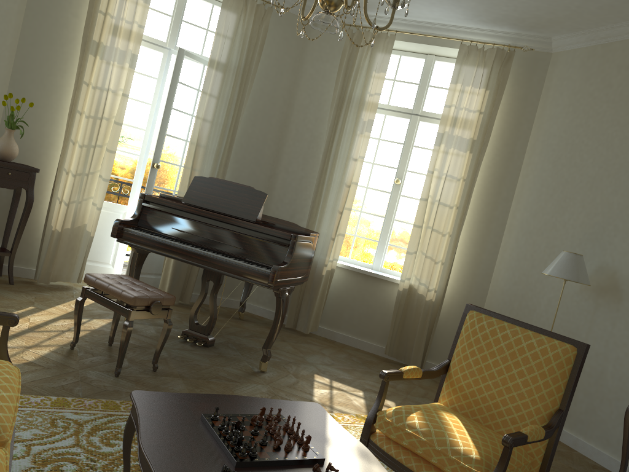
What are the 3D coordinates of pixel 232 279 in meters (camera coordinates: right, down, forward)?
(-0.97, 0.51, 6.43)

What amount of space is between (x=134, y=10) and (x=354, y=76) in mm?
2344

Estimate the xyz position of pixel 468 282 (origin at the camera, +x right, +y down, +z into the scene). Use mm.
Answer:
(1609, 485, 5695)

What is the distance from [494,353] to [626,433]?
5.14ft

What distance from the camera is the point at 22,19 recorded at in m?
5.15

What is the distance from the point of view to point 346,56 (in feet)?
19.6

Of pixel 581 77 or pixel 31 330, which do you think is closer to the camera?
pixel 31 330

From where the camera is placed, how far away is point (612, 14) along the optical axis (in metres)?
4.63

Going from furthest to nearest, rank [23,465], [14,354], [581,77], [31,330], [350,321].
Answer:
[350,321] > [581,77] > [31,330] > [14,354] > [23,465]

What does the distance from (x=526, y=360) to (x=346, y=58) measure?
4.24 metres

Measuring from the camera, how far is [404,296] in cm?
576

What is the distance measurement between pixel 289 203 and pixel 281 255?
2.15 m

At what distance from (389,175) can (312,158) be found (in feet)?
2.99

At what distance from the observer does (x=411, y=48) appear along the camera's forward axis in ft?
20.2

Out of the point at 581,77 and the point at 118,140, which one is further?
the point at 118,140

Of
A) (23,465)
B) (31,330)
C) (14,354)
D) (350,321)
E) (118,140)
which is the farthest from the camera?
(350,321)

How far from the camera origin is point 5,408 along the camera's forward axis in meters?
1.71

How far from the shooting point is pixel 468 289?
5692 millimetres

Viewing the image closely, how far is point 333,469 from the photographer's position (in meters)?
1.95

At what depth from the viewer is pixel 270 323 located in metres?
6.17

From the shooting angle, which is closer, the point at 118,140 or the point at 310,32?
the point at 118,140

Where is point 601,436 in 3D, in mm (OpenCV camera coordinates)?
(2259, 1573, 4286)

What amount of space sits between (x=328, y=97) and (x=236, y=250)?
8.67 feet
